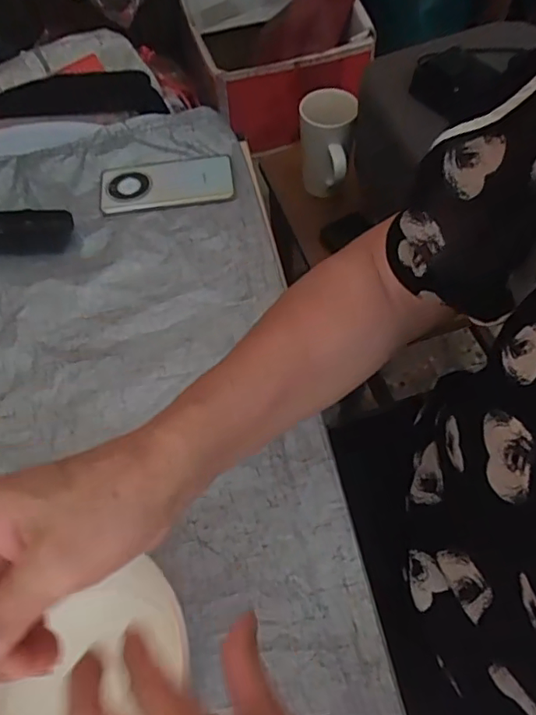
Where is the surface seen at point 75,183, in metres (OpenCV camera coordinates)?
(-0.241, -0.218, 0.680)

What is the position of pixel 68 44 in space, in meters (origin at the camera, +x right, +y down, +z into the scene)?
(-0.393, -0.618, 1.073)

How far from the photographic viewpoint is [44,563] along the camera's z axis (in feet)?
0.714

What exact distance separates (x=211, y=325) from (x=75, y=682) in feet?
1.211

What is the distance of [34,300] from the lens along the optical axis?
1.896 ft

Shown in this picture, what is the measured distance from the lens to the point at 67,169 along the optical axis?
2.262 feet

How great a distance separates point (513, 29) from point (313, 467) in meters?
0.632

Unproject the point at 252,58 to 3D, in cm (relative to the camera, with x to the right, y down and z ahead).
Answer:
(-4.9, -90.9, 167.9)

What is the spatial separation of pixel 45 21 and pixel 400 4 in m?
0.944

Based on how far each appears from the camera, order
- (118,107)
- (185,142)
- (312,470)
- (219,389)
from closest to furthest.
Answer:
(219,389), (312,470), (185,142), (118,107)

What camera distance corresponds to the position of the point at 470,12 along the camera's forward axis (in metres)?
1.614

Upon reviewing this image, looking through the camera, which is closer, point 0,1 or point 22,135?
point 22,135

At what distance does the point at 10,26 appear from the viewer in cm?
114.0

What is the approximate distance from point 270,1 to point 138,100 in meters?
0.948

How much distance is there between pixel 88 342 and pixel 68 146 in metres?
0.324

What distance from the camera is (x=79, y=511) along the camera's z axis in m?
0.227

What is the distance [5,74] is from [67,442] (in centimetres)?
86.9

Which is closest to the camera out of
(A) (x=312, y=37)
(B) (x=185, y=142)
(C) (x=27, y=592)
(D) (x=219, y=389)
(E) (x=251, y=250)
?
(C) (x=27, y=592)

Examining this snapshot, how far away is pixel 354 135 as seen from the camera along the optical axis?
865 millimetres

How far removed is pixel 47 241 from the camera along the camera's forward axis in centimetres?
62.7

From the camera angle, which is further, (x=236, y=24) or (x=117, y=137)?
(x=236, y=24)

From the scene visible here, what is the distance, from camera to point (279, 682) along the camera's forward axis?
15.72 inches

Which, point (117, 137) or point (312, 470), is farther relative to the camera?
point (117, 137)
